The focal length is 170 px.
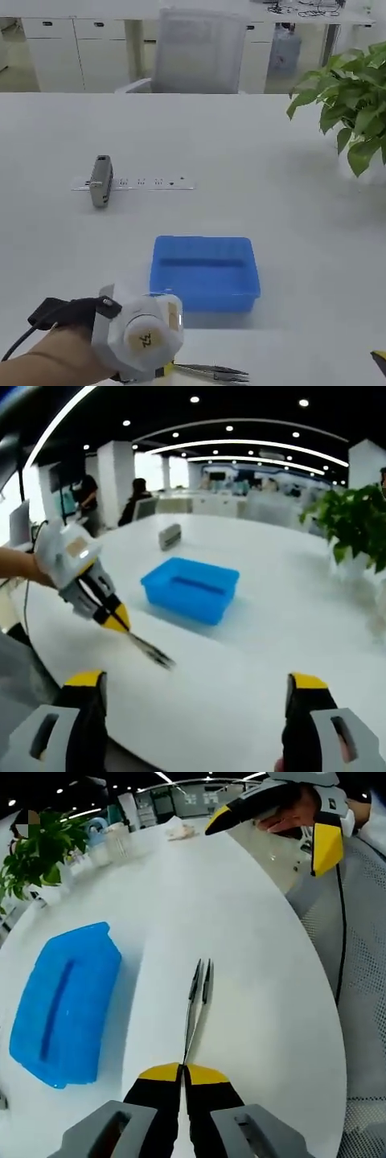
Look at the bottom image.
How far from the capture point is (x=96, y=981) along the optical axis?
0.479 ft

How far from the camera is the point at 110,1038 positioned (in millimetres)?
144

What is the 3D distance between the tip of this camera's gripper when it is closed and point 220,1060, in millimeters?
31

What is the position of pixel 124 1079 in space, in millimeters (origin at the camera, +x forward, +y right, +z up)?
(120, -62, -104)

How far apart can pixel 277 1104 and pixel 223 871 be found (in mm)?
366

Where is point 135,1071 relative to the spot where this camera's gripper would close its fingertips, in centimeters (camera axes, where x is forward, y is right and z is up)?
(1.4, -4.9, -2.6)

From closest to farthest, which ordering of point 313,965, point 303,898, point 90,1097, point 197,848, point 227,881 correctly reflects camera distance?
point 90,1097 < point 313,965 < point 303,898 < point 227,881 < point 197,848

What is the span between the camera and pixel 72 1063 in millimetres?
93

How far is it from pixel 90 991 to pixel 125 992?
1.66 inches

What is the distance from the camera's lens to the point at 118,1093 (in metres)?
0.112

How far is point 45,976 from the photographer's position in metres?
0.167

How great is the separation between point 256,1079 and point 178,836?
0.712 metres

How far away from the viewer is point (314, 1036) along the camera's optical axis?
118mm

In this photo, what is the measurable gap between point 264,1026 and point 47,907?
0.705m

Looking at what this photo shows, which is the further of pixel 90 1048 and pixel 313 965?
pixel 313 965

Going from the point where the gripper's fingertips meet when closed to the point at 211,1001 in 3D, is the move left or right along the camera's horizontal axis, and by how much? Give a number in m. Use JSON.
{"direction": "right", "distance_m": 0.020}

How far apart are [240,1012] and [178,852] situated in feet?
1.532

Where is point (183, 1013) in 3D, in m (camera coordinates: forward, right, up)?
(0.151, -0.008, -0.045)

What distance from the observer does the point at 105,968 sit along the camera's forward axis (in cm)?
16.3

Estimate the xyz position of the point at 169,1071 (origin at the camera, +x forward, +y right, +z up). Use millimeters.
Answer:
(84, -13, -62)

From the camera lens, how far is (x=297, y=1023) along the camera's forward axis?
12.9cm

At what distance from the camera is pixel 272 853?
2159 millimetres

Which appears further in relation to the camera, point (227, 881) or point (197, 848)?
point (197, 848)

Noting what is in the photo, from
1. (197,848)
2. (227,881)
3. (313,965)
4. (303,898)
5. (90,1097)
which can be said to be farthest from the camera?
(197,848)

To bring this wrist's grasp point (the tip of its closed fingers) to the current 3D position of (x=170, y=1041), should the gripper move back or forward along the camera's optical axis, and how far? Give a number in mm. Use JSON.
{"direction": "forward", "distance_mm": 28}

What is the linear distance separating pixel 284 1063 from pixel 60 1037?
0.807 feet

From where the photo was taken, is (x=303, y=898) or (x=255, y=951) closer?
(x=255, y=951)
